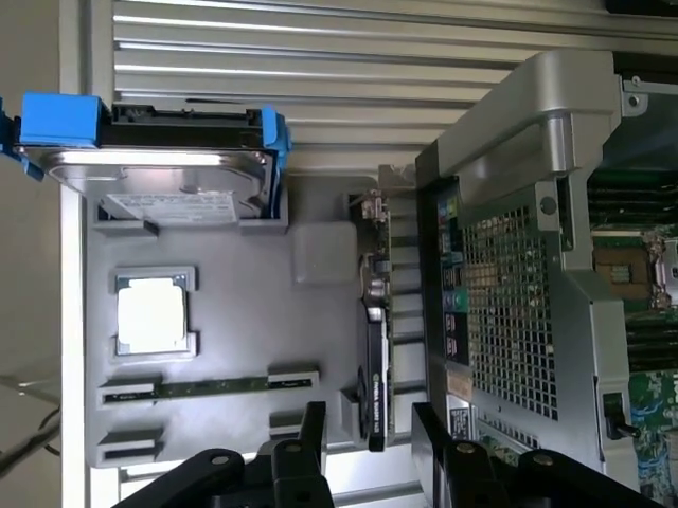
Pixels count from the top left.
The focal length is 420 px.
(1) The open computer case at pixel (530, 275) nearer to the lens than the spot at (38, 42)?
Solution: Yes
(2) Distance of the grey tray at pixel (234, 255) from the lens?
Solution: 31.4 centimeters
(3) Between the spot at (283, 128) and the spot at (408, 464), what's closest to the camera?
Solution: The spot at (283, 128)
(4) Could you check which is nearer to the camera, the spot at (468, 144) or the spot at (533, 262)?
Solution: The spot at (533, 262)
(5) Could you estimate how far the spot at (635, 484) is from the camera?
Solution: 17.6 centimeters
